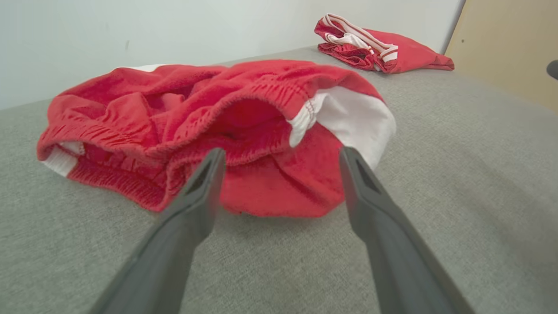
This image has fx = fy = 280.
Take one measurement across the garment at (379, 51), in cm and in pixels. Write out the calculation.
Actual span ≈ 21.2 cm
Opposite edges: (315, 31), (433, 68)
Span in pixels = √((433 - 315)² + (68 - 31)²) = 124 px
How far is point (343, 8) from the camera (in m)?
0.73
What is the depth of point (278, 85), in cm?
13.1
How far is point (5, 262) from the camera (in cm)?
13.8
